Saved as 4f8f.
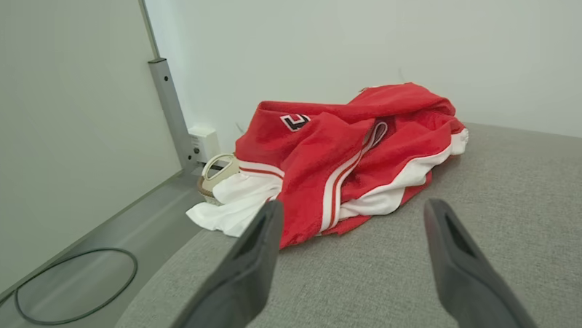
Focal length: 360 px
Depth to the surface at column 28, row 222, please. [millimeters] 694
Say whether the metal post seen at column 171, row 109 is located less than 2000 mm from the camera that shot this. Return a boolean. True
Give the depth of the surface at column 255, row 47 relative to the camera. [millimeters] 809
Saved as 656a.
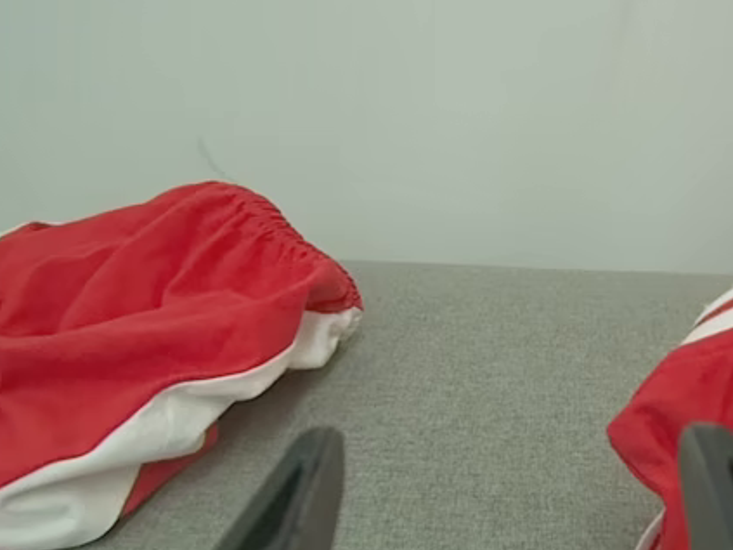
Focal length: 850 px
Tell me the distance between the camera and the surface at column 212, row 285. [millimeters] 356
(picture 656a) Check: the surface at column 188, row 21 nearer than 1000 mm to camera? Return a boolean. True
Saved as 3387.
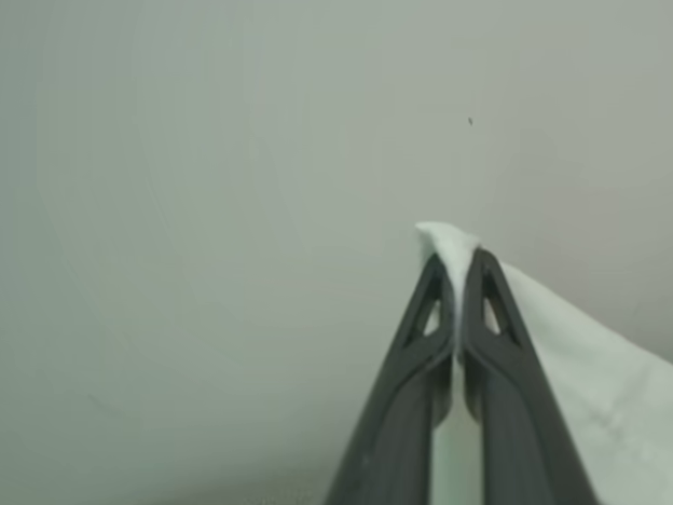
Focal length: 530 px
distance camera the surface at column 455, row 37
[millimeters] 462
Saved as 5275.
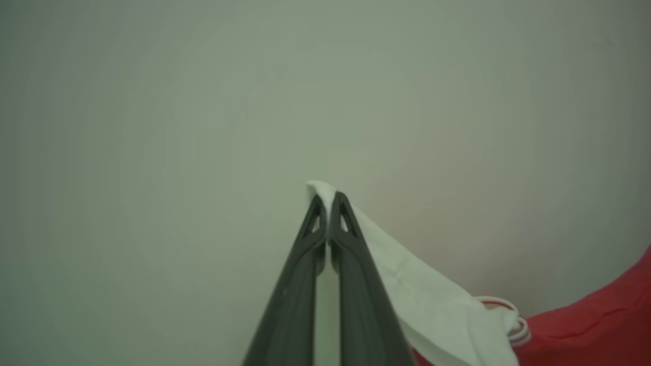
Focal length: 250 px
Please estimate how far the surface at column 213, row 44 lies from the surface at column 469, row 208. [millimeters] 360
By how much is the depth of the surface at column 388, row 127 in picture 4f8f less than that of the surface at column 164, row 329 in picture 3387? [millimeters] 164
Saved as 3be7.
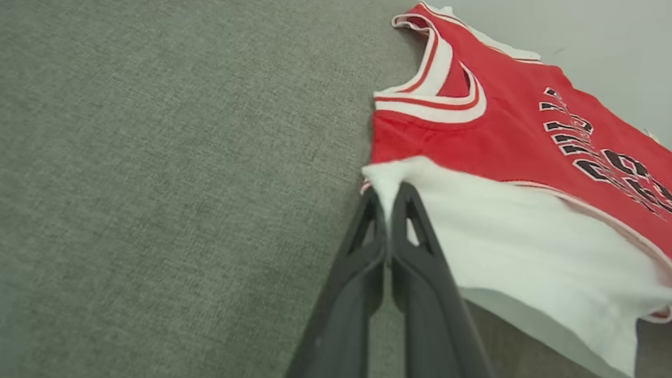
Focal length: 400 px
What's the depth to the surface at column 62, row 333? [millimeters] 135
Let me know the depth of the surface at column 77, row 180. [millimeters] 154
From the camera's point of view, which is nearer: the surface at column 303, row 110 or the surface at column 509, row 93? surface at column 303, row 110
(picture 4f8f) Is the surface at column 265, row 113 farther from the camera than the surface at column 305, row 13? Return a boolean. False
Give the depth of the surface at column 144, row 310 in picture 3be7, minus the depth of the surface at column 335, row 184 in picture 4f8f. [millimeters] -162
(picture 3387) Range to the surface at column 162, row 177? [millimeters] 498
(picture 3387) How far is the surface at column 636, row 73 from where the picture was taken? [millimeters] 467
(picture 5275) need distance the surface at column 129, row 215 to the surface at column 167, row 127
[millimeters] 92
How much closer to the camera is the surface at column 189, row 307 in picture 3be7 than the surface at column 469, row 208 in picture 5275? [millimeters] 178
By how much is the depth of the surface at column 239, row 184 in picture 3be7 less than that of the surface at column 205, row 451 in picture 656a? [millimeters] 137
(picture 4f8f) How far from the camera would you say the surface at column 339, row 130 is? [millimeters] 305
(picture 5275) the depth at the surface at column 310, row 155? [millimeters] 276
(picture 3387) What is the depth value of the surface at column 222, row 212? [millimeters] 505
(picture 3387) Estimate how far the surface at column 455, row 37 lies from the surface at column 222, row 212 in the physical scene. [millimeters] 264
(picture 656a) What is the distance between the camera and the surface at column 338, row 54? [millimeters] 621
